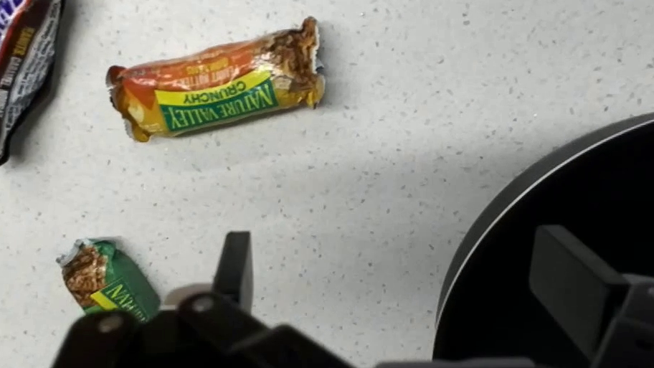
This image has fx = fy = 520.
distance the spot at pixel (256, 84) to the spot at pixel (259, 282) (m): 0.135
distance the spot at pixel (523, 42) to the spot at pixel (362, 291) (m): 0.175
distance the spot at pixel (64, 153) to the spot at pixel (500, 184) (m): 0.271
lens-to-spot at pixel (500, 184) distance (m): 0.315
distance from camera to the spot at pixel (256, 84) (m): 0.279
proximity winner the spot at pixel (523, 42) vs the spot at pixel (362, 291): spot at pixel (523, 42)
